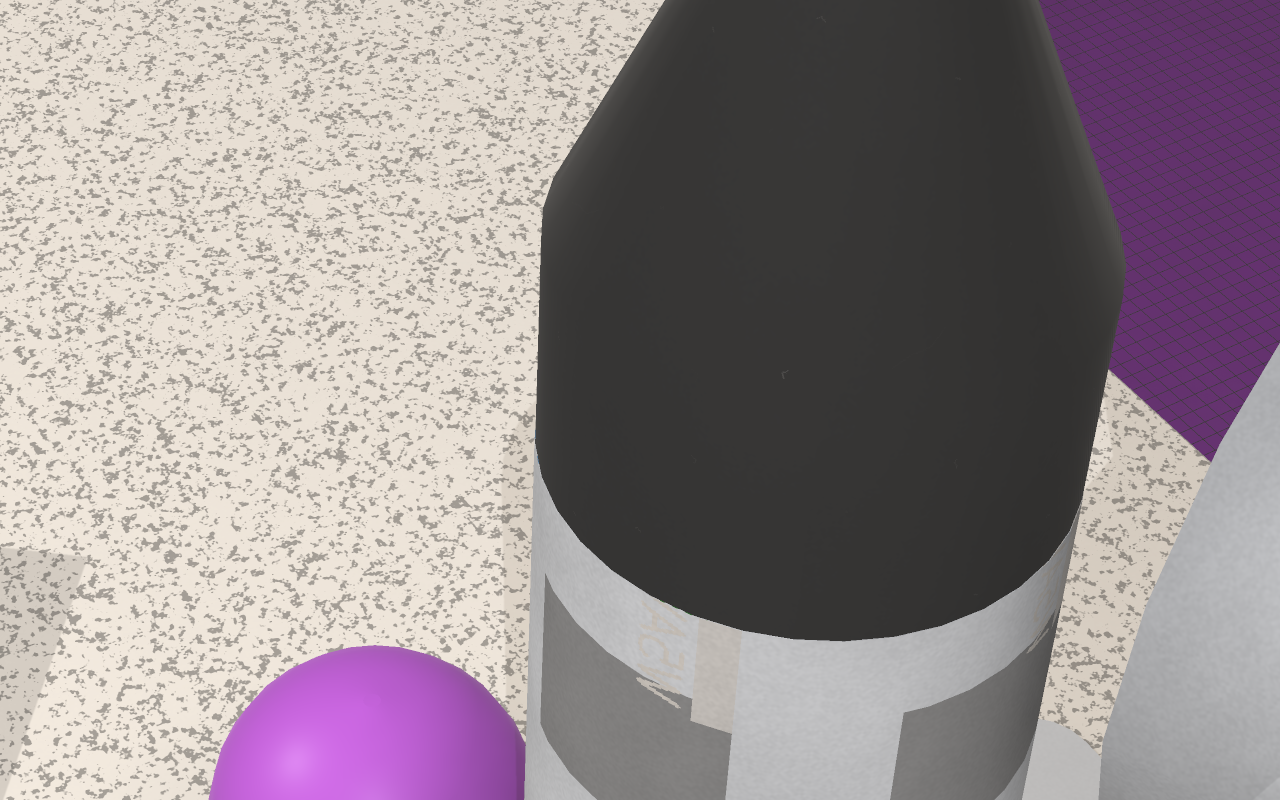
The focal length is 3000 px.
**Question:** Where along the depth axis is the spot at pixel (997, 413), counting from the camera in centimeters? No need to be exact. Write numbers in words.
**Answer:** thirty-seven centimetres

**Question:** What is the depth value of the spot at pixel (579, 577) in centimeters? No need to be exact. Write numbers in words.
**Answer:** forty centimetres

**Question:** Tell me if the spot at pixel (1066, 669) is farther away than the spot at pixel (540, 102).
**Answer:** no

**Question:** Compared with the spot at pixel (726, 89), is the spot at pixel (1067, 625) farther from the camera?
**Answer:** yes

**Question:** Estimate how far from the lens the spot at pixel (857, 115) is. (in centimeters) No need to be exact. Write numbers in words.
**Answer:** thirty-five centimetres

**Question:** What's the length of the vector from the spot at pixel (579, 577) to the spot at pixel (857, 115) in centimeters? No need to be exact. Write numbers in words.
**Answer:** eight centimetres

